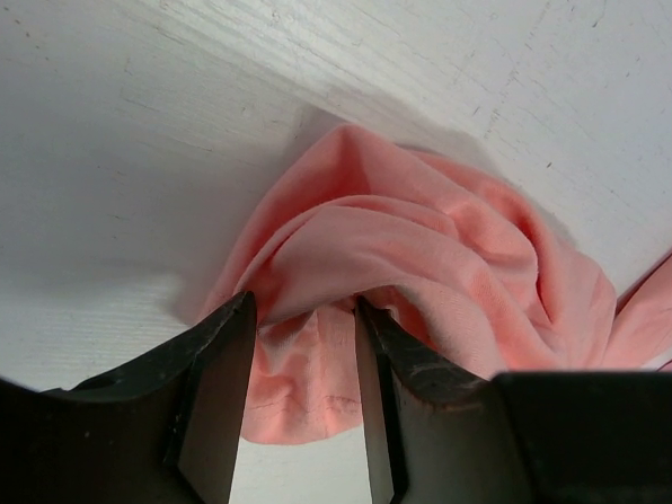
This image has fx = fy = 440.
The distance between the lens and the spot at column 354, row 205 is fourteen centimetres.
The spot at column 577, row 319 is at a depth of twenty-three centimetres.
From the lens, the spot at column 7, row 109 is about eleven centimetres away.
